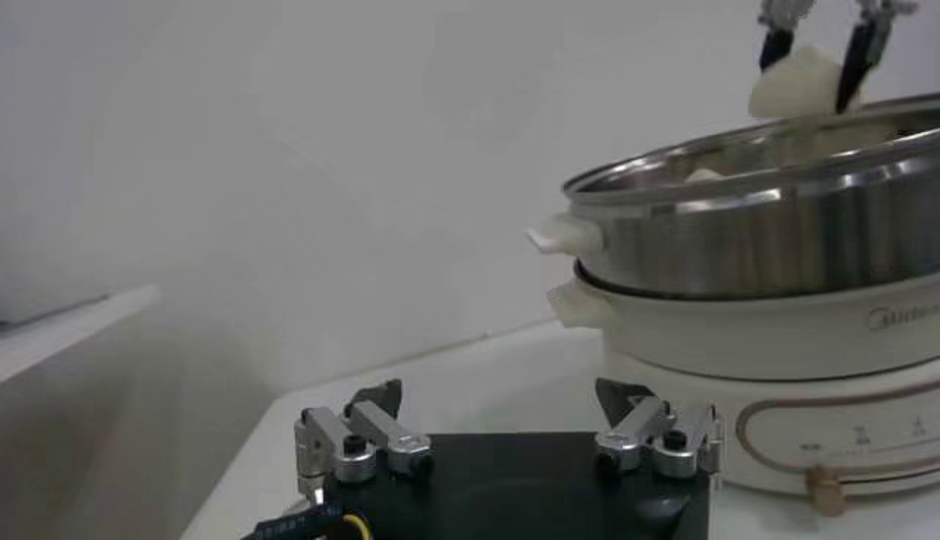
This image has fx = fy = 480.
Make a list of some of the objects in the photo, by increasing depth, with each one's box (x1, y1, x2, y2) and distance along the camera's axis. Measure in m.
- stainless steel steamer pot: [557, 94, 940, 299], 0.251 m
- white electric cooker: [529, 95, 940, 514], 0.264 m
- white shelf: [0, 286, 159, 382], 0.424 m

